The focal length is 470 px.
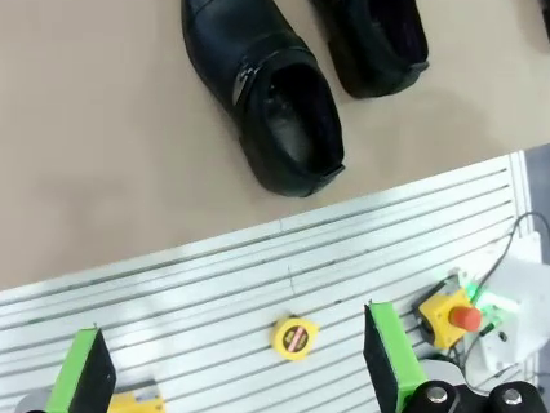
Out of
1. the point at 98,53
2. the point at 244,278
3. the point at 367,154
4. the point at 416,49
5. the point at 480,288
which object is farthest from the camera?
the point at 480,288

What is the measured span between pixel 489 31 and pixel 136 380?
31.84 inches

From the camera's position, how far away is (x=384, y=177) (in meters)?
0.609

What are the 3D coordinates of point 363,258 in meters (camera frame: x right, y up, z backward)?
(0.143, -0.084, -0.746)

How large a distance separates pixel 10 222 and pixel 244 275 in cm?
33.8

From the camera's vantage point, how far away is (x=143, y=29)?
492 millimetres

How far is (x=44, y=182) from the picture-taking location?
1.426 feet

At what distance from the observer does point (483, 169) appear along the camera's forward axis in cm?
88.4

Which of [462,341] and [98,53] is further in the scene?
[462,341]

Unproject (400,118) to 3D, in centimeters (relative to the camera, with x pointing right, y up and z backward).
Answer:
(17.6, 12.1, -63.1)

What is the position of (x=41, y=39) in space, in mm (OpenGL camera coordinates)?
(-249, 182, -442)

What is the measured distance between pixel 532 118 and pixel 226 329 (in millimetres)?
655

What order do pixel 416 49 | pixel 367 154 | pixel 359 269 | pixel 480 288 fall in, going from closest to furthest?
pixel 416 49 → pixel 367 154 → pixel 359 269 → pixel 480 288

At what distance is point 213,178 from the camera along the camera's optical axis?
51.2cm

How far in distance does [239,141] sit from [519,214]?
0.700 m

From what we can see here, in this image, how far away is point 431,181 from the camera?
0.821 metres

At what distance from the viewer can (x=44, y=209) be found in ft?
1.420

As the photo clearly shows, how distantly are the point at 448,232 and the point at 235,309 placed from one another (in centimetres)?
42.4

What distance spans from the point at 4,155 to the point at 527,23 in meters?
0.937

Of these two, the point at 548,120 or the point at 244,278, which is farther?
the point at 548,120

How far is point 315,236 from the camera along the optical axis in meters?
0.713

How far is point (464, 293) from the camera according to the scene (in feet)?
2.500

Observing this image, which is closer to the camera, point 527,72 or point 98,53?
point 98,53
